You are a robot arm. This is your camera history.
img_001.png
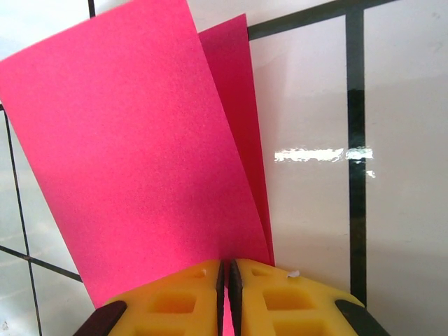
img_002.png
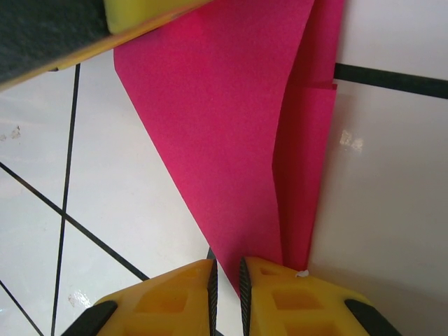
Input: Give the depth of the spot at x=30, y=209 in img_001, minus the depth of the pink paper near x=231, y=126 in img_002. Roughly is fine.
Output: 82 mm
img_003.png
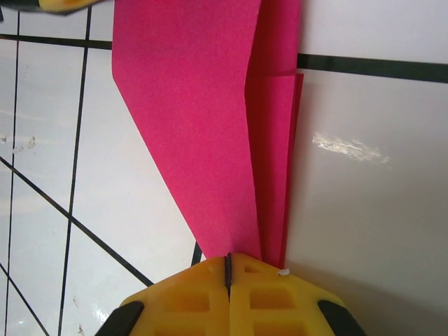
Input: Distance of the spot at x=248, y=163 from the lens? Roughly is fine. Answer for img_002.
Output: about 88 mm
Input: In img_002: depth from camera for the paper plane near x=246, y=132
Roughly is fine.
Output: about 87 mm
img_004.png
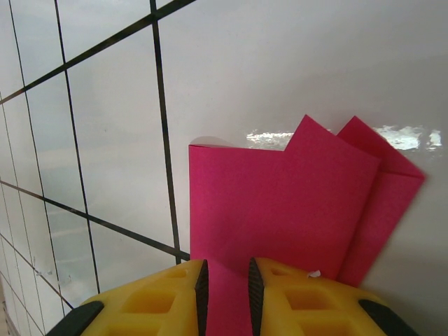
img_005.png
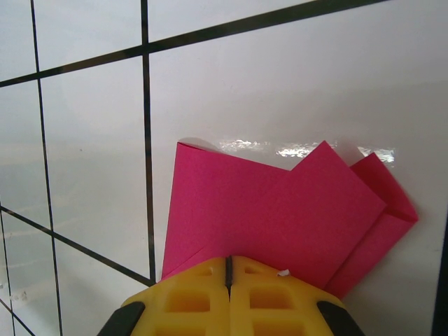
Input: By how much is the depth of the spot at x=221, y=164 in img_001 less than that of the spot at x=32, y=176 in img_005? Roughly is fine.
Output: 104 mm
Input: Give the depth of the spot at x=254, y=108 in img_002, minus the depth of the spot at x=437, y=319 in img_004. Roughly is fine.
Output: 23 mm
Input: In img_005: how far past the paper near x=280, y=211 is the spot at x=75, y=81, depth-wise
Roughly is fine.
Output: about 63 mm
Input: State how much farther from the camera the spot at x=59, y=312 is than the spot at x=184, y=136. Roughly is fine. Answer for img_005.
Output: about 88 mm
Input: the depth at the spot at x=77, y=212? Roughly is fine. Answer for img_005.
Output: about 156 mm
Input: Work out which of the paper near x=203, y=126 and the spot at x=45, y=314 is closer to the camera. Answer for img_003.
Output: the paper near x=203, y=126
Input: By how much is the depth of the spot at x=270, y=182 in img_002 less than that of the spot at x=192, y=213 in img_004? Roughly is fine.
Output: 25 mm
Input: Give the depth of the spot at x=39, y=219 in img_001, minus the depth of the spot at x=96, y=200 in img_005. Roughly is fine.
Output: 25 mm
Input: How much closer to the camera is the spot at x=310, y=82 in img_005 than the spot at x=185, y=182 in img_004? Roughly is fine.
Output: 40 mm
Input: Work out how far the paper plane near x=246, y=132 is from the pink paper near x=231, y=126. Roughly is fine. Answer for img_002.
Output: about 6 mm
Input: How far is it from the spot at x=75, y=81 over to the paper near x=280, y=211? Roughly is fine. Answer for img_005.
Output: about 125 mm
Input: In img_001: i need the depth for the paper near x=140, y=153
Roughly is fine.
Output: about 91 mm
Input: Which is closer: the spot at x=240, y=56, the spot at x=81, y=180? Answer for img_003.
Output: the spot at x=240, y=56
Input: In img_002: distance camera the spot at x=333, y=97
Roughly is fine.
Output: about 73 mm
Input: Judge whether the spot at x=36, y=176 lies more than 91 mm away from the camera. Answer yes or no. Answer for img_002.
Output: yes
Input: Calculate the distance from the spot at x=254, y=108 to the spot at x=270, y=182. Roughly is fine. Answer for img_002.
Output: about 23 mm
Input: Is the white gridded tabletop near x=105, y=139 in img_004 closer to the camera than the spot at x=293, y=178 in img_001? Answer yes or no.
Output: no
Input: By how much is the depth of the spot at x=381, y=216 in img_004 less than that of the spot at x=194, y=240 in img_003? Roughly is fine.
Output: 41 mm
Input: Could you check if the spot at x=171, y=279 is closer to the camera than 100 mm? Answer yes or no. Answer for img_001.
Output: yes
